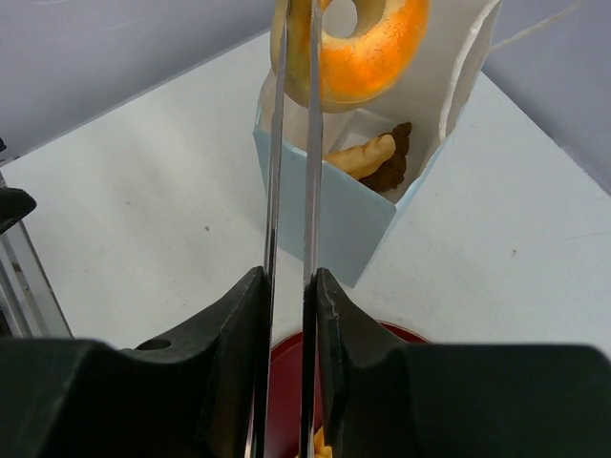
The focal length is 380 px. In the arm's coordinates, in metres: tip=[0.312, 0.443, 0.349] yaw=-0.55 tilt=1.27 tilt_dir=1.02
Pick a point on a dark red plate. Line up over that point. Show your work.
Dark red plate: at (284, 372)
Spot straight below the gripper: (304, 349)
Offset right in the image: about -0.023 m
Offset up in the image: about -0.027 m
Image right, in the arm's axes = (cos(yaw), sin(yaw)) = (cos(-0.55), sin(-0.55)) = (0.853, -0.523)
Image up, in the arm's axes = (-sin(yaw), cos(yaw)) = (0.523, 0.853)
Move = offset right * image right + offset up * image up = -0.023 * (0.853, -0.523) + (-0.027) * (0.523, 0.853) = (-0.034, -0.011) m
Goal = tip + move = (0.312, 0.443) + (-0.034, -0.011) = (0.278, 0.432) m
Length of the move = sqrt((-0.034)^2 + (-0.011)^2) = 0.036 m
Already lined up (within 0.02 m)? 0.036 >= 0.02, so no
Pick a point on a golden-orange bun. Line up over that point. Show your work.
Golden-orange bun: at (361, 64)
Spot straight below the gripper: (304, 349)
Offset right in the image: about 0.033 m
Offset up in the image: about 0.100 m
Image right, in the arm's axes = (cos(yaw), sin(yaw)) = (cos(-0.55), sin(-0.55)) = (0.853, -0.523)
Image up, in the arm's axes = (-sin(yaw), cos(yaw)) = (0.523, 0.853)
Move = offset right * image right + offset up * image up = 0.033 * (0.853, -0.523) + 0.100 * (0.523, 0.853) = (0.080, 0.068) m
Goal = tip + move = (0.312, 0.443) + (0.080, 0.068) = (0.392, 0.511) m
Length of the move = sqrt(0.080^2 + 0.068^2) = 0.105 m
Already lined up (within 0.02 m)? 0.105 >= 0.02, so no
